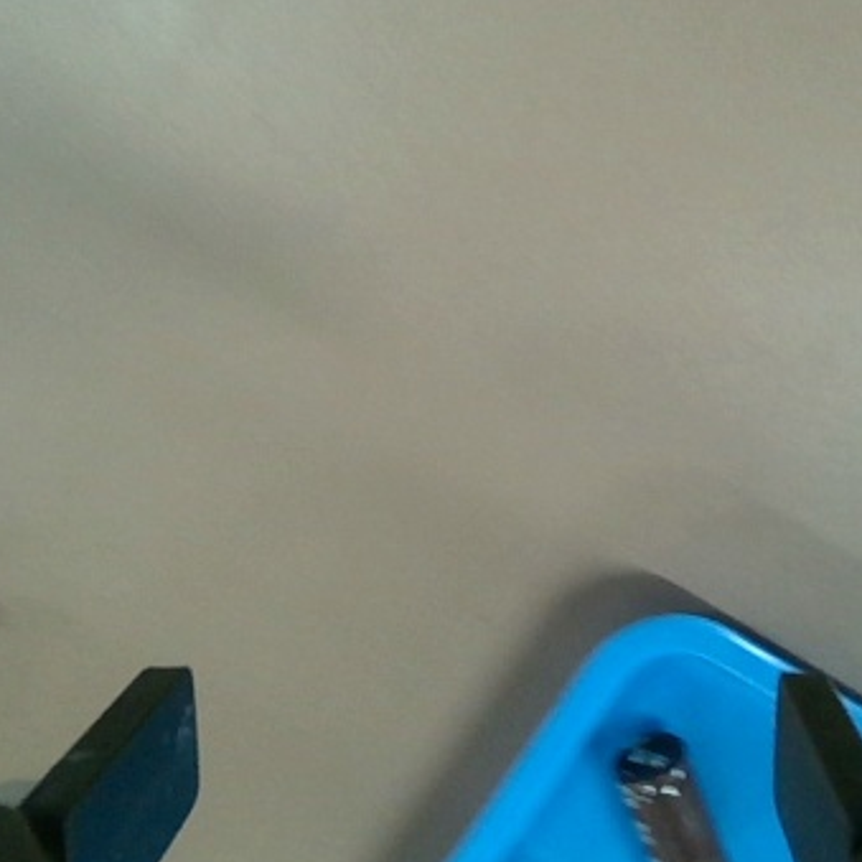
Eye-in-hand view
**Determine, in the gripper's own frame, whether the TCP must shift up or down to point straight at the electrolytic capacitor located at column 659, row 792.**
down

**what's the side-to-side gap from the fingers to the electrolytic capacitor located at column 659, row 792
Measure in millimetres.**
right by 52

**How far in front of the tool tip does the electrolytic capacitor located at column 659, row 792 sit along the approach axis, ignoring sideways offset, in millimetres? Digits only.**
189

